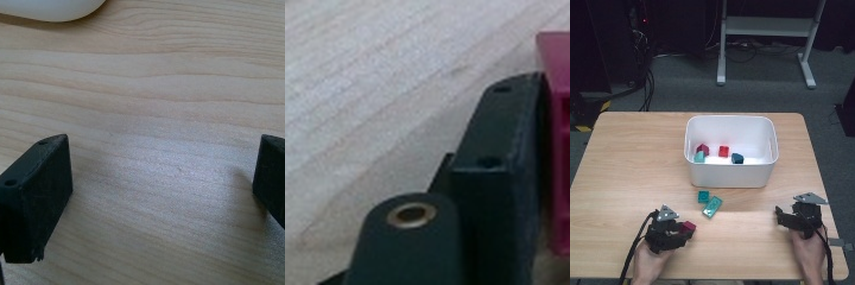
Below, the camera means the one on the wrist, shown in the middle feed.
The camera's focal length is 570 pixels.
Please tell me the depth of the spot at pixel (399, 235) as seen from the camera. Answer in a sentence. The camera is separated from the spot at pixel (399, 235) by 7.0 centimeters.
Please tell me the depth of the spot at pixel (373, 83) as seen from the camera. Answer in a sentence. The camera is separated from the spot at pixel (373, 83) by 11.9 centimeters.
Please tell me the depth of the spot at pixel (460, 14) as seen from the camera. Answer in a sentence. The camera is separated from the spot at pixel (460, 14) by 12.4 centimeters.
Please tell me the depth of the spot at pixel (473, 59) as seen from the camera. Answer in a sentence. The camera is separated from the spot at pixel (473, 59) by 12.0 centimeters.
